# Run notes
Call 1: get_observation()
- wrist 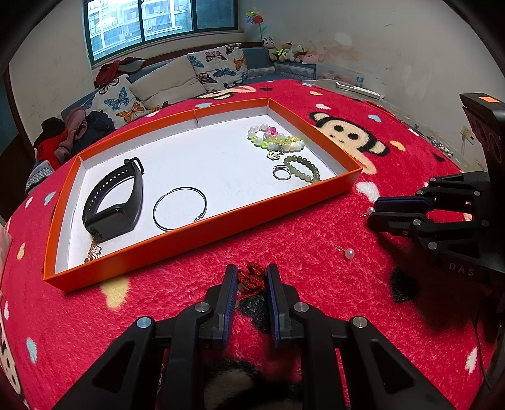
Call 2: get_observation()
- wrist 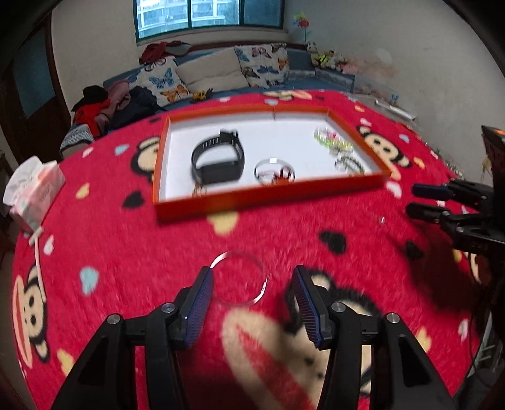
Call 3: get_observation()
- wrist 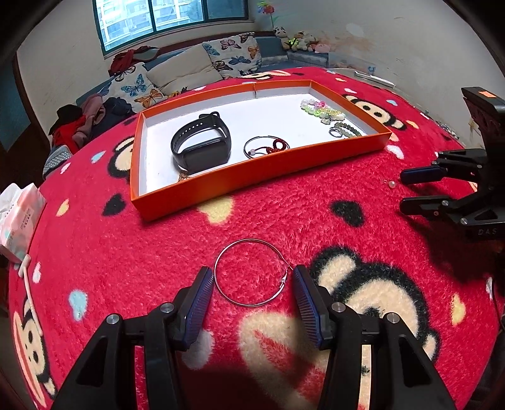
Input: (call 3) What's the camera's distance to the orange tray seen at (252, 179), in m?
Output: 0.164 m
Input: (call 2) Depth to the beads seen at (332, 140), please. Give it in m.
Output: 0.291 m
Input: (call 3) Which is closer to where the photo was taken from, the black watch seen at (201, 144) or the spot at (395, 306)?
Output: the spot at (395, 306)
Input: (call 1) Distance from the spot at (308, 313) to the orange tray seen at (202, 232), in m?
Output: 0.082 m
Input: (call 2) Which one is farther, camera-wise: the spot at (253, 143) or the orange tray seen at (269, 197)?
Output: the spot at (253, 143)
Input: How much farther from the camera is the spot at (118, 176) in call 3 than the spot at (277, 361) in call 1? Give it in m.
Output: 0.104 m
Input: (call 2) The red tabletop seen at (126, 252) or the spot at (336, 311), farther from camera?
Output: the red tabletop seen at (126, 252)
